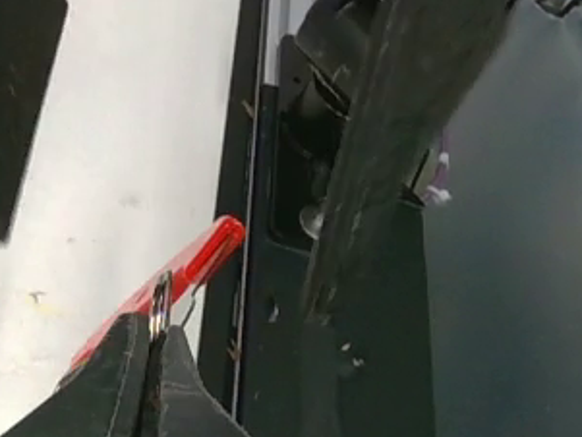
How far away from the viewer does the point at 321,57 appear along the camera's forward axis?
1.648 ft

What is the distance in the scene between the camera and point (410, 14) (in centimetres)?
11.7

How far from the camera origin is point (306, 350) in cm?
50.7

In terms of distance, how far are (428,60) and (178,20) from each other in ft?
1.74

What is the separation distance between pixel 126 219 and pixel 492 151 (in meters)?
0.33

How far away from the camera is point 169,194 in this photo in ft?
1.74

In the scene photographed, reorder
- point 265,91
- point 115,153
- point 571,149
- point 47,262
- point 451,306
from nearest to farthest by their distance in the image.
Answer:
point 47,262 → point 115,153 → point 451,306 → point 265,91 → point 571,149

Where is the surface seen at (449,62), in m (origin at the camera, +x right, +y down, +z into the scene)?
(0.023, -0.023, 0.121)

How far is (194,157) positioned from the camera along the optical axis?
55.5 cm

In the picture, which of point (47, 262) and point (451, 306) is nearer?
point (47, 262)

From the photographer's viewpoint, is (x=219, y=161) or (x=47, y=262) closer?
(x=47, y=262)

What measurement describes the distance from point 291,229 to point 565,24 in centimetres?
43.2

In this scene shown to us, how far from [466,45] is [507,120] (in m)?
0.61

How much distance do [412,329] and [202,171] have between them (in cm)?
18.7

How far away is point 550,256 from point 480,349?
0.12 meters

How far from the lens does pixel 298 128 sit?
577 millimetres

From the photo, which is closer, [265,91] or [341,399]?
[341,399]

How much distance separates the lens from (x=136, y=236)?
50.2 centimetres

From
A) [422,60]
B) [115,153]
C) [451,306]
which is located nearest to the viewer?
[422,60]

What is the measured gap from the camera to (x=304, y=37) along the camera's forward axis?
0.51 m

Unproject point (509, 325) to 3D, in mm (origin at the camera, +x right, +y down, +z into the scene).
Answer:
(158, 79, 584)

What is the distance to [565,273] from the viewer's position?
63.3 cm

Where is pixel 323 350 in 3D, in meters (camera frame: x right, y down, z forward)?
(0.021, 0.088, 0.512)
